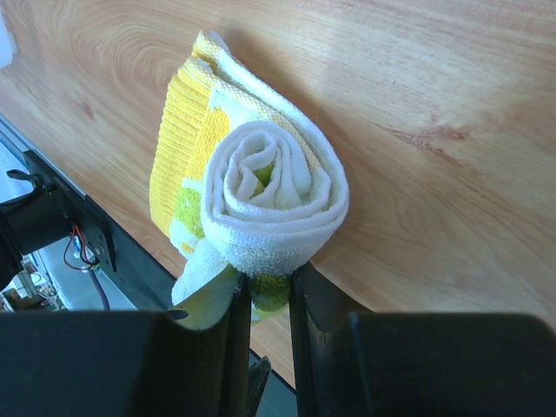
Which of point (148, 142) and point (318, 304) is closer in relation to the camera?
point (318, 304)

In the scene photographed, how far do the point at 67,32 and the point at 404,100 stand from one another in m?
0.243

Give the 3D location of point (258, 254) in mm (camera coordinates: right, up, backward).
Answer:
(-5, -15, -105)

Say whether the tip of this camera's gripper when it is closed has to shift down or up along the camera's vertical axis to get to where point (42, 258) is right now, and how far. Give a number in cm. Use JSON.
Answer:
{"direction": "down", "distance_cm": 10.2}

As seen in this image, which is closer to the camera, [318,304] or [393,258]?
[318,304]

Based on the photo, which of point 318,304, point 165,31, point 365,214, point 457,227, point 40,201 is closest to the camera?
point 318,304

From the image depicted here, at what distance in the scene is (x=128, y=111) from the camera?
22.3 centimetres

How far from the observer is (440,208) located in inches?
4.35

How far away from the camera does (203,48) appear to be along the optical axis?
0.426ft

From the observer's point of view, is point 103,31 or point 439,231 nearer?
point 439,231

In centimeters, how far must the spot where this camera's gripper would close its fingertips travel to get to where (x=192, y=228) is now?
5.6

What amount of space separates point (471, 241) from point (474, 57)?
0.056m

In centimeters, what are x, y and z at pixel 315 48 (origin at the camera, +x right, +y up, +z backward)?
(1.4, 5.5, -11.6)

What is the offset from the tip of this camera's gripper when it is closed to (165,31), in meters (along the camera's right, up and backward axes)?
(-0.052, 0.107, -0.015)

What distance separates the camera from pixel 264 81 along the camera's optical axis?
137mm

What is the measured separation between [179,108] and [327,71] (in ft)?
0.215

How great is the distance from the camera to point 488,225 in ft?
0.337

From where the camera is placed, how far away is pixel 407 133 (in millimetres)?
107

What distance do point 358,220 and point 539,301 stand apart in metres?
0.063

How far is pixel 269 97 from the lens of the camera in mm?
124

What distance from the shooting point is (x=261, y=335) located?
9.13 inches

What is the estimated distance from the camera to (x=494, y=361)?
0.031 meters

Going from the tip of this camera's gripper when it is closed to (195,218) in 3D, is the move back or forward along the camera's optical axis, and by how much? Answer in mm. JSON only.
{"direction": "forward", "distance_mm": 29}

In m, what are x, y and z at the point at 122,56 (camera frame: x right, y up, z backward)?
(-0.090, 0.090, -0.199)

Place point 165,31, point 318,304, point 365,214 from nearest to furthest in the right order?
point 318,304 < point 365,214 < point 165,31

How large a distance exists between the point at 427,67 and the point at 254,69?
6.9 centimetres

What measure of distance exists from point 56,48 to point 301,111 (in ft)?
0.783
